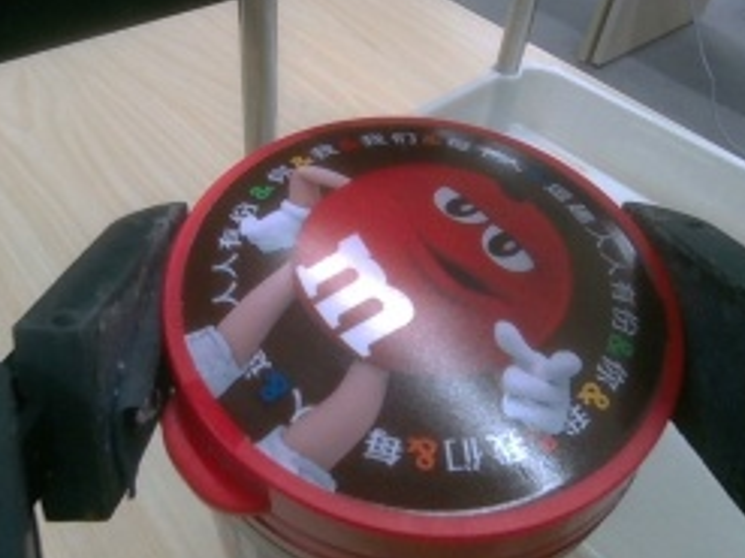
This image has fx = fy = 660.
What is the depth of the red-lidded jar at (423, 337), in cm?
8.1
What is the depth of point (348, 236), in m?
0.088
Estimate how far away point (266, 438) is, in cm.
7.0
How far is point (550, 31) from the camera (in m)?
1.875
